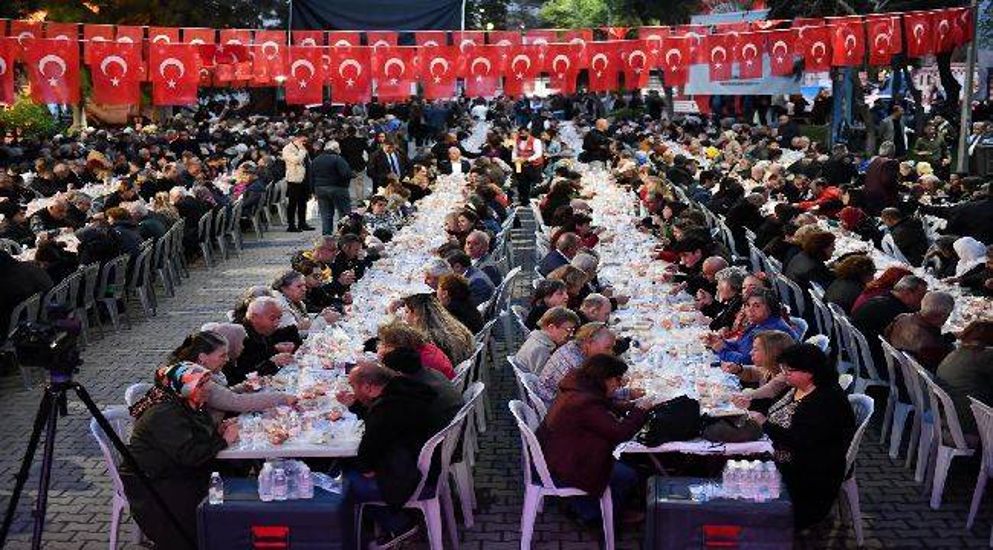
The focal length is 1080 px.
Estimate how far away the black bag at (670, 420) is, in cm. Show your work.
Edges: (637, 434), (704, 421)
Actual span ~ 38.7 cm
Span in the image = sqrt((704 - 637)**2 + (434 - 421)**2) = 68 px
Depth = focal length * actual span / span in the image = 1080 * 38.7 / 68 = 614.6 cm
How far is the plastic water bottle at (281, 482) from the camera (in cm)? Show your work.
Edges: (281, 467), (280, 500)
Actual span ~ 17.4 cm
Span in the image = sqrt((281 - 280)**2 + (500 - 467)**2) = 33 px
Depth = focal length * actual span / span in the image = 1080 * 17.4 / 33 = 569.5 cm
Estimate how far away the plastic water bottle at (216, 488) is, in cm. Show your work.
Edges: (215, 471), (215, 504)
Actual span ~ 17.7 cm
Span in the image = 504 - 471 = 33 px
Depth = focal length * actual span / span in the image = 1080 * 17.7 / 33 = 579.3 cm
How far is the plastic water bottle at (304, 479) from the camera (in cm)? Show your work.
Edges: (304, 463), (304, 499)
Actual span ~ 18.7 cm
Span in the image = 499 - 463 = 36 px
Depth = focal length * actual span / span in the image = 1080 * 18.7 / 36 = 561.0 cm
